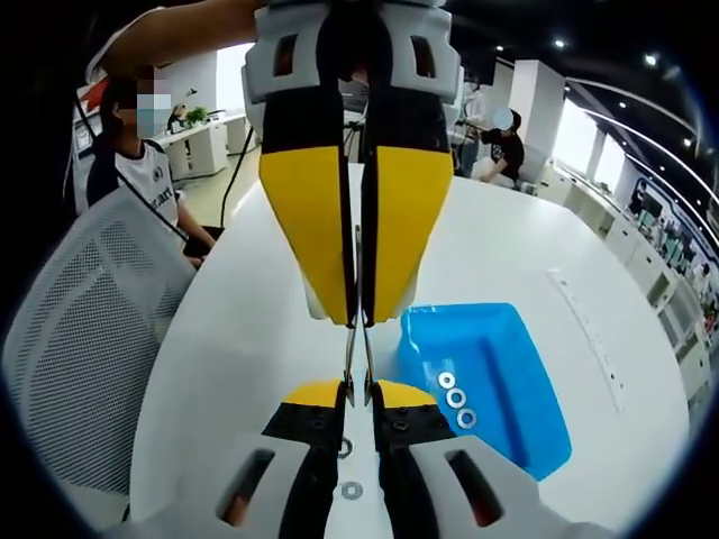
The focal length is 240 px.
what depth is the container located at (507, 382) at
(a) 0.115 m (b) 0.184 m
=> b
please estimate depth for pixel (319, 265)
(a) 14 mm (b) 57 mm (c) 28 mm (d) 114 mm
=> b
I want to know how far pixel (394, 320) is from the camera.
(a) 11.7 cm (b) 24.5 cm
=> b
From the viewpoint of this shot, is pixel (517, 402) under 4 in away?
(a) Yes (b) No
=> b
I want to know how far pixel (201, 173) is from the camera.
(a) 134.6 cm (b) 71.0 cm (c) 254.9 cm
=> c
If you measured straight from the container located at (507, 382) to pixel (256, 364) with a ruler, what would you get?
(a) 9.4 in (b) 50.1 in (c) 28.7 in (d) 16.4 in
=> a
